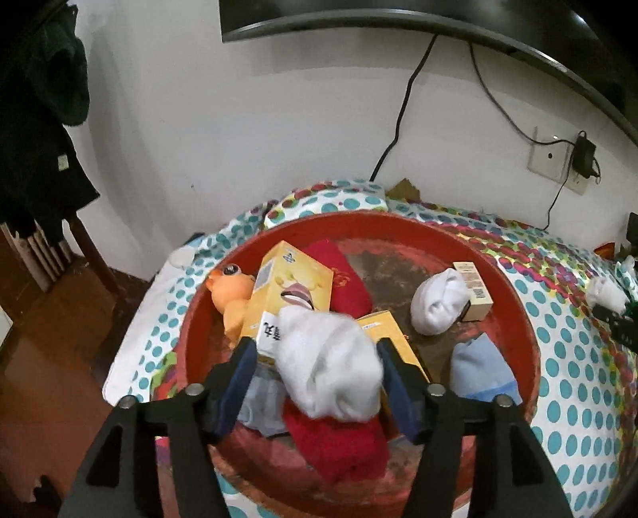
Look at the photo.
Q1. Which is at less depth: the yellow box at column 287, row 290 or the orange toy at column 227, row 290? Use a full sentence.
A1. Of the yellow box at column 287, row 290 and the orange toy at column 227, row 290, the shallower in depth is the yellow box.

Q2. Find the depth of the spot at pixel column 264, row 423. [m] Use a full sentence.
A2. In this image, the depth of the spot at pixel column 264, row 423 is roughly 0.119 m.

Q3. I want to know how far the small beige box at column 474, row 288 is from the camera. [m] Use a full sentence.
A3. The distance between the lens and the small beige box at column 474, row 288 is 0.189 m.

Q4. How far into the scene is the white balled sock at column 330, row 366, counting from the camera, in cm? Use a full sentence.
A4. The white balled sock at column 330, row 366 has a depth from the camera of 9.7 cm.

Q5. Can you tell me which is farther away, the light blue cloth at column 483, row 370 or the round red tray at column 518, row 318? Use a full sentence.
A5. Of the light blue cloth at column 483, row 370 and the round red tray at column 518, row 318, the more remote from the camera is the round red tray.

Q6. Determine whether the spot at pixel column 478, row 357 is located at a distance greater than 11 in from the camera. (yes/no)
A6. no

